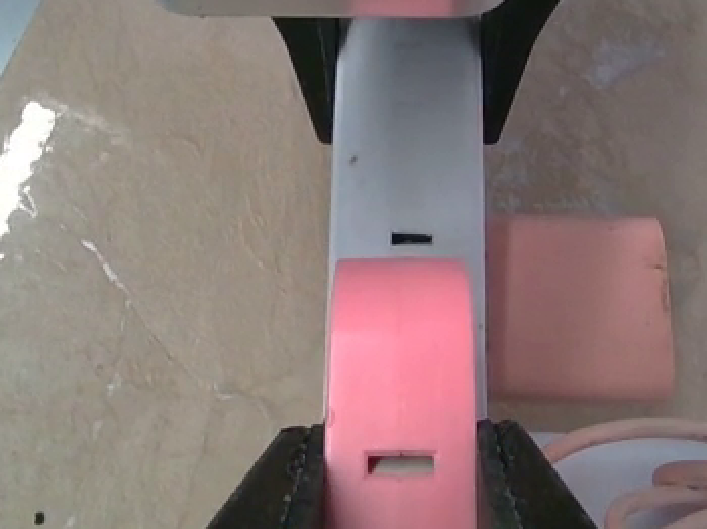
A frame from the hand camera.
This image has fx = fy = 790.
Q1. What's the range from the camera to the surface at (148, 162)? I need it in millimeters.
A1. 239

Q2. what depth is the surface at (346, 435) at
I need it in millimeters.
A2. 88

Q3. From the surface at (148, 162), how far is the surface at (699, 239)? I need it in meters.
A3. 0.181

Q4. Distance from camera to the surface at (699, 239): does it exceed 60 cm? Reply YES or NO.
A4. NO

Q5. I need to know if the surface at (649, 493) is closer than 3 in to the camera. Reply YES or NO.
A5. NO

